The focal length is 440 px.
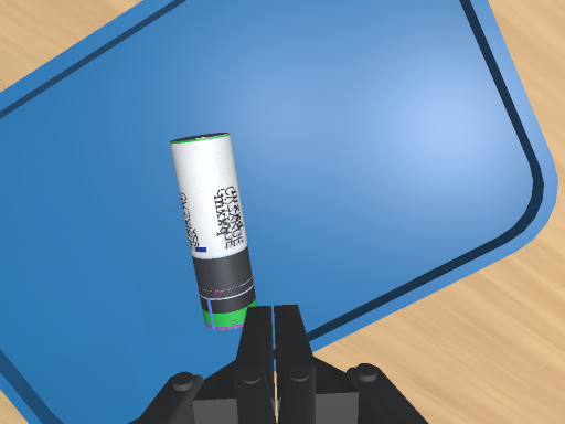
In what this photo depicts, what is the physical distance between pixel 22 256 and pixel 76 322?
35mm

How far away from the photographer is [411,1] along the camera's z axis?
15.2cm

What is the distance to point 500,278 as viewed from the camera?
0.180m

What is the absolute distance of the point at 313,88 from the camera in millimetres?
159

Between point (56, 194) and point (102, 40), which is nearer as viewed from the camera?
point (102, 40)

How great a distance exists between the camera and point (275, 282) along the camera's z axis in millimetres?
178

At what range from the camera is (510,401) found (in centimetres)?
19.5

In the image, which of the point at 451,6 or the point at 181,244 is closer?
the point at 451,6

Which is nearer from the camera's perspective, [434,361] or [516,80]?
[516,80]

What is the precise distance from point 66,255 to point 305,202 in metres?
0.098

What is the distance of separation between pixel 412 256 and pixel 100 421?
0.154 meters

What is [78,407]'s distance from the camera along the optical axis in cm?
19.3

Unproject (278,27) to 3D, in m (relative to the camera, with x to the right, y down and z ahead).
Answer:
(-0.001, -0.065, 0.154)

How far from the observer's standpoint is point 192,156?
0.473 ft

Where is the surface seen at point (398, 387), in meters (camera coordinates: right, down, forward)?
(0.052, 0.077, 0.193)

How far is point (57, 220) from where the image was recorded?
0.172 m

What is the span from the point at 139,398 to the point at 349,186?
0.129 metres
